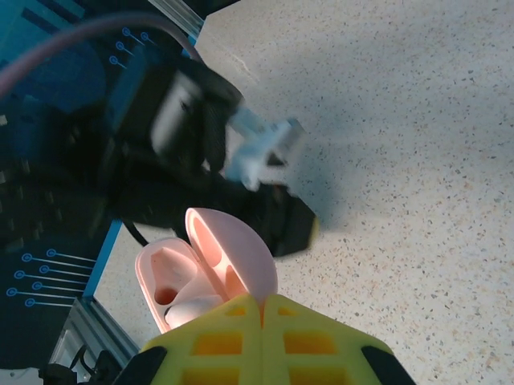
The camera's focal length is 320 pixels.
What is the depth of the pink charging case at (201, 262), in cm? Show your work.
Real size ≈ 4.5 cm
Edges: (139, 281), (265, 243)
Size in pixels = √((265 − 139)² + (281 − 243)²) = 132 px
Depth = focal length × real size ÷ size in pixels = 320 × 4.5 ÷ 132 = 10.9 cm
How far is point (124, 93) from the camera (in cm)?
18.5
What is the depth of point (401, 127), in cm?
33.4
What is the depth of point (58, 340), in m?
0.71
